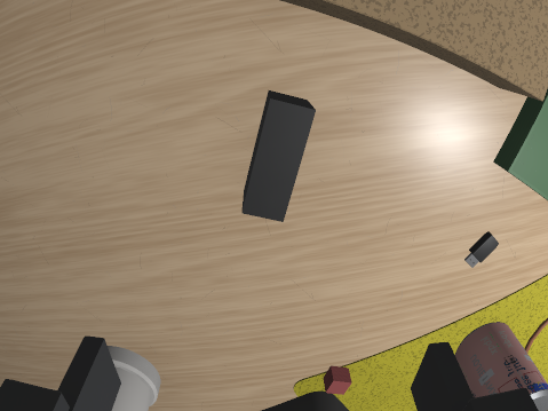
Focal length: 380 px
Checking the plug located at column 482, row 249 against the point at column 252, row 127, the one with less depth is the point at column 252, row 127.
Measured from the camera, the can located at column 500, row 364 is 0.297 meters away.
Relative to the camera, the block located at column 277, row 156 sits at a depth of 0.227 meters.
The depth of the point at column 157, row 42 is 0.231 meters.
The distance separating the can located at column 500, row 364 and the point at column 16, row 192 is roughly 0.474 meters.
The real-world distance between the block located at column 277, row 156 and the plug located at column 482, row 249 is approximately 0.211 meters.
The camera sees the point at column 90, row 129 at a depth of 0.253 meters.
